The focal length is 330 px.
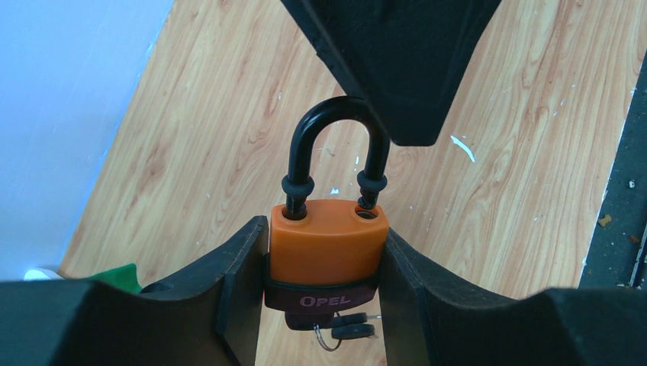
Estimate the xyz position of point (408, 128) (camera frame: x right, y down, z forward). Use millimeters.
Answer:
(20, -14, 82)

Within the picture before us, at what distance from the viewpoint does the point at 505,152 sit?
0.944 ft

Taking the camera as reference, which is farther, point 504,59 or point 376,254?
point 504,59

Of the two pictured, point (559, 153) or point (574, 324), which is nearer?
point (574, 324)

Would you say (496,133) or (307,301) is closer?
(307,301)

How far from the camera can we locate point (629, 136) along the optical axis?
25.6 cm

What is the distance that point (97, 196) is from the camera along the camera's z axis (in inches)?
22.83

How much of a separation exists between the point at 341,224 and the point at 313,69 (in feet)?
1.132

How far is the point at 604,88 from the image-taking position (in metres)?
0.265

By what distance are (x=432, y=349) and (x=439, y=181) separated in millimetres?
262

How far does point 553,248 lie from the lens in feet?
0.836

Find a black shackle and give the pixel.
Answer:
[336,130]

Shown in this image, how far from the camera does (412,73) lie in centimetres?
7.4

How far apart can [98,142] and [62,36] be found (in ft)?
0.575

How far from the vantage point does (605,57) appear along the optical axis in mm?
270

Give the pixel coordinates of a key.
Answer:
(346,330)

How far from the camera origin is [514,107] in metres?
0.293

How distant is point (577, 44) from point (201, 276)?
350mm

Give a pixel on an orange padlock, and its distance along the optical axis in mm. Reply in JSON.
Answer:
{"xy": [326, 244], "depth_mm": 110}

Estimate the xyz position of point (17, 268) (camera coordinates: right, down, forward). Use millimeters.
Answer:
(-516, 135, 540)
